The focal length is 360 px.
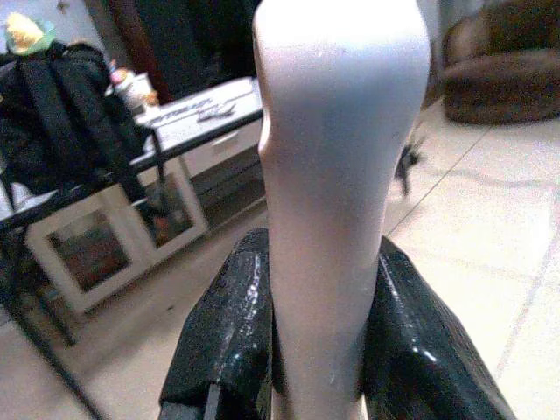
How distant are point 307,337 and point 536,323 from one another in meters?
1.07

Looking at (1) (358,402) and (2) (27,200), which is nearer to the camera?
(1) (358,402)

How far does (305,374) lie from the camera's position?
0.218 ft

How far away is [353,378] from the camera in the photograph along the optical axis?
0.07 metres

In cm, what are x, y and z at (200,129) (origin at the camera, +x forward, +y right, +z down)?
(91.7, -21.3, -21.3)

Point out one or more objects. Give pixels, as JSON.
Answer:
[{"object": "pale handle", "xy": [338, 176]}]

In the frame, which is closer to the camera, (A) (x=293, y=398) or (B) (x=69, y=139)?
(A) (x=293, y=398)

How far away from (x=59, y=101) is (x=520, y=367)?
1.12 metres

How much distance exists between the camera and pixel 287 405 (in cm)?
7.3

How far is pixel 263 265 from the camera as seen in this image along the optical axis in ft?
0.21

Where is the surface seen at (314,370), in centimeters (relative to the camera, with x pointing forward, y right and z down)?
(6.6, 0.6, 3.0)

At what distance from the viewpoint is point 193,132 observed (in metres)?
0.91

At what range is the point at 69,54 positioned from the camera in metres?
0.66

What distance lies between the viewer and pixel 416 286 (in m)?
0.06

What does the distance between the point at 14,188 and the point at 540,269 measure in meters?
1.36

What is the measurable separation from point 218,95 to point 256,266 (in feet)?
4.01

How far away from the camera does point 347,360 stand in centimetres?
6.5
